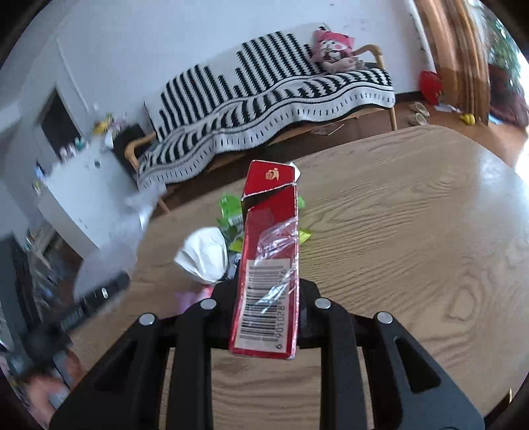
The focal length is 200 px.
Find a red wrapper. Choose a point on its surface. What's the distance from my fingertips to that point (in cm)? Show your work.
Where the fingertips would meet: at (267, 273), depth ≈ 12.9 cm
Red wrapper: at (265, 317), depth ≈ 6.9 cm
Forward = object depth - fingertip depth = 6.9 - 12.9 = -6.0 cm
Right of the fingertips ≈ -0.1 cm
Down from the fingertips ≈ 0.1 cm
Distance = √(forward² + right² + down²) = √((-6.0)² + (-0.1)² + 0.1²) = 6.0 cm
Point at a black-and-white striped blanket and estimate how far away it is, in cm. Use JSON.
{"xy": [215, 106], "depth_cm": 130.1}
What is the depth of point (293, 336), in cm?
6.3
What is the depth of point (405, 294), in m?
0.165
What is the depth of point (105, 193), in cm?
123.1
